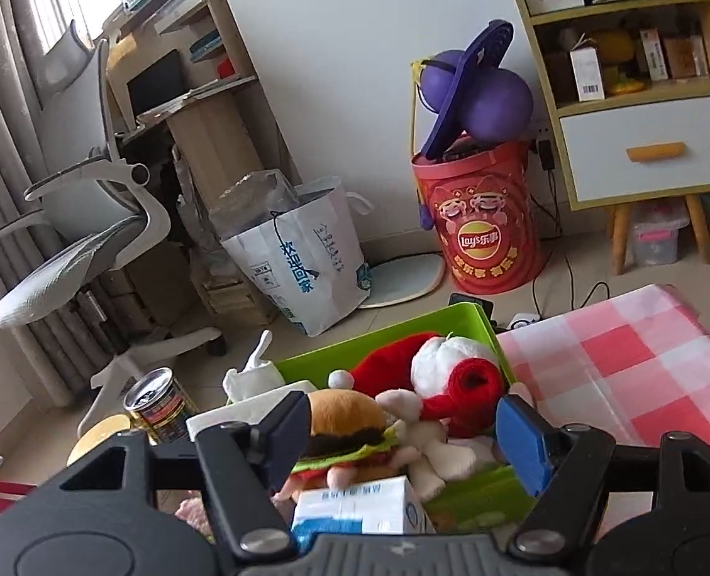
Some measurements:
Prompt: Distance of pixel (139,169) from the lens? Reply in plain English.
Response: Pixel (139,169) sits 43.6 inches from the camera.

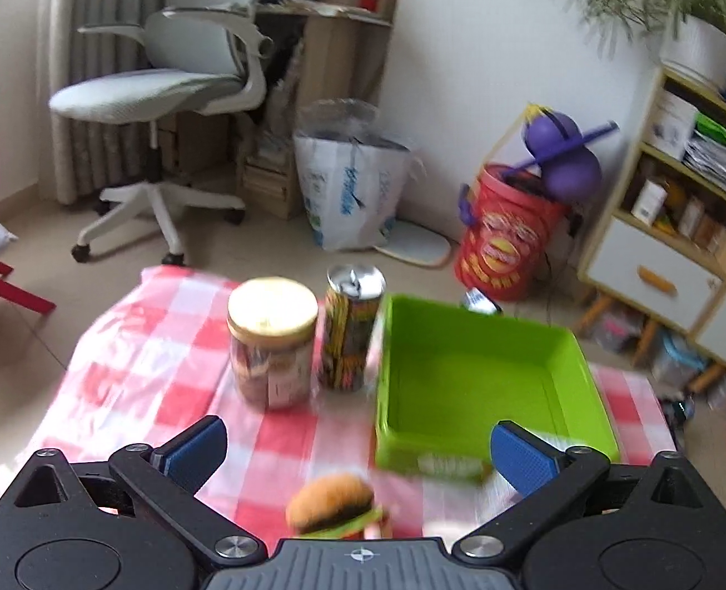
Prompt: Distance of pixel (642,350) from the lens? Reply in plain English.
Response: Pixel (642,350) sits 40.0 inches from the camera.

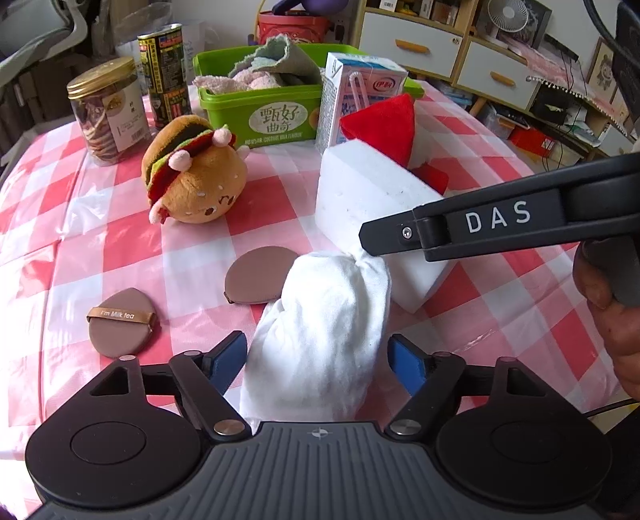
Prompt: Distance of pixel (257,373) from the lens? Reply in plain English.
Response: Pixel (257,373) sits 5.0 inches from the camera.

